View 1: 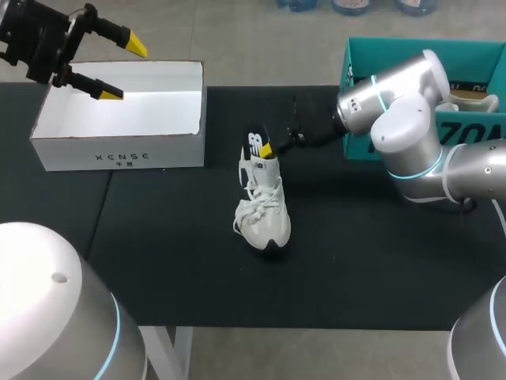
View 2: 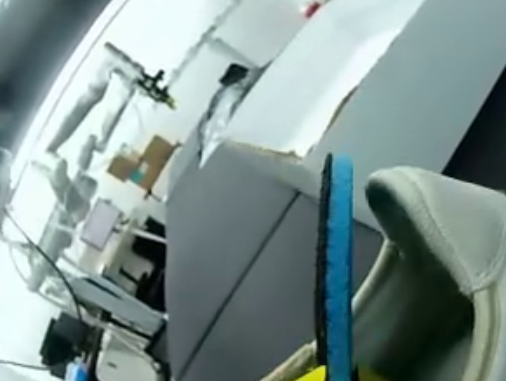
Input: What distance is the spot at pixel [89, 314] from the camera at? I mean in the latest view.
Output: Depth: 199 cm.
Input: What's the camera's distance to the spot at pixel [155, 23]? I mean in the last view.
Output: Close to 430 cm.
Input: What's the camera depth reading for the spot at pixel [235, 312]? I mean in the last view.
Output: 44 cm, roughly.
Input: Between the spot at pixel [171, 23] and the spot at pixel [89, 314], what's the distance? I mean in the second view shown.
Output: 366 cm
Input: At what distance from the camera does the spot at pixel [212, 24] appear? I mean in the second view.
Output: 378 cm from the camera.
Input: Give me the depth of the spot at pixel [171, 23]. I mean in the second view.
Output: That's 433 cm.
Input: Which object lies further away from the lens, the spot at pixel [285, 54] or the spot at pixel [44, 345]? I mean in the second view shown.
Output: The spot at pixel [44, 345] is further.
